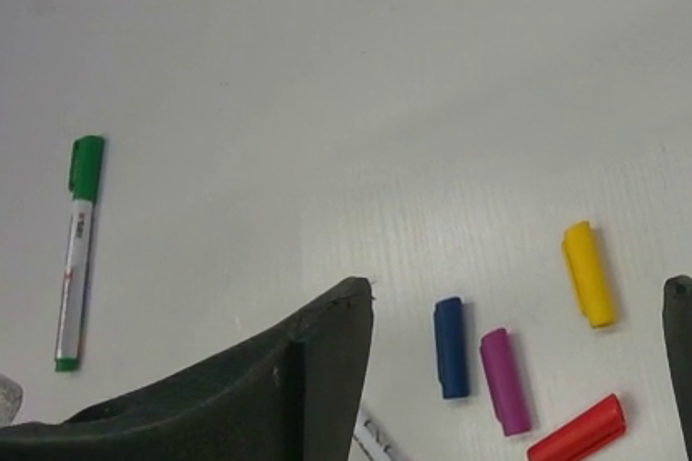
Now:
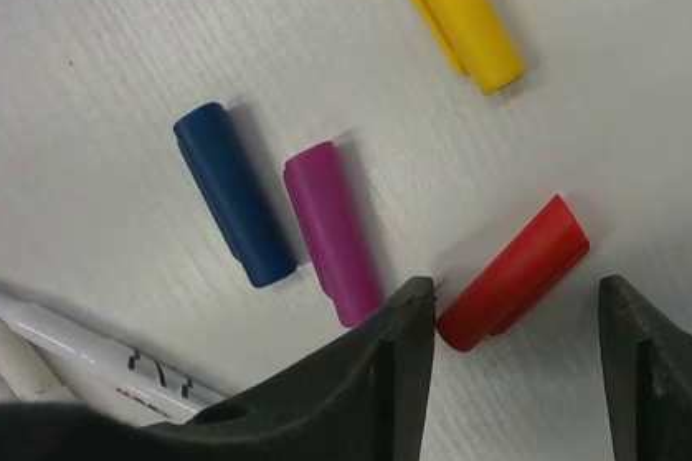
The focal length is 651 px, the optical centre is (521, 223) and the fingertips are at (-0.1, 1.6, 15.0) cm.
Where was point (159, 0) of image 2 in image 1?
[450, 243]
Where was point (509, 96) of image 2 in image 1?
[606, 333]
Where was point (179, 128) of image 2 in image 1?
[437, 305]
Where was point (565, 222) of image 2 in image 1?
[614, 410]
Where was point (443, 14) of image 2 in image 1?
[580, 282]
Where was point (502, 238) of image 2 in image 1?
[581, 412]
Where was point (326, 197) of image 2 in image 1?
[497, 359]
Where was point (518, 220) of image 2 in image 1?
[592, 404]
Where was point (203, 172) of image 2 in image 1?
[441, 330]
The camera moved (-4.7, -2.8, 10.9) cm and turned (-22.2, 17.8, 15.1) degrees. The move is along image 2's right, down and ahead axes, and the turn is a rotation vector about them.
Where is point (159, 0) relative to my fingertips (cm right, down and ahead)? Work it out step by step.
Same point in image 1: (450, 243)
Lens distortion: small, but there's too little parallax to triangulate reliably
Depth by eye ≈ 14.2 cm
Right of the camera = (x - centre x) · depth / focal length = (159 - 521) · 14.2 / 651 = -7.9 cm
Down from the camera = (y - centre y) · depth / focal length = (0 - 223) · 14.2 / 651 = -4.9 cm
From the fingertips = (right, down, depth) - fingertips = (-7.9, -4.9, 14.2) - (-0.1, 1.6, 15.0) = (-7.8, -6.5, -0.8) cm
If I closed now, would that point be between the fingertips? no
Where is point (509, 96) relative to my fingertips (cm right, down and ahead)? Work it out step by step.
Same point in image 1: (606, 333)
Lens distortion: small
With the camera's turn undone = (606, 333) rotated by (22.2, -17.8, -15.1) degrees = (394, 79)
Disparity in x = 394 - 509 = -115 px
Pixels from centre = 394 - 521 = -127 px
Depth = (focal length · move right - pixels from centre · move ahead) / disparity = (651 · (-4.7) - (-127) · 10.9) / (-115) = (-3059.7 - (-1384.3)) / (-115) = -1675.4 / (-115) = 14.6 cm
Right of the camera = (x - centre x) · depth / focal length = (509 - 521) · 14.6 / 651 = -0.3 cm
Down from the camera = (y - centre y) · depth / focal length = (96 - 223) · 14.6 / 651 = -2.8 cm
From the fingertips = (right, down, depth) - fingertips = (-0.3, -2.8, 14.6) - (-0.1, 1.6, 15.0) = (-0.2, -4.4, -0.4) cm
If I closed now, would that point be between the fingertips? no
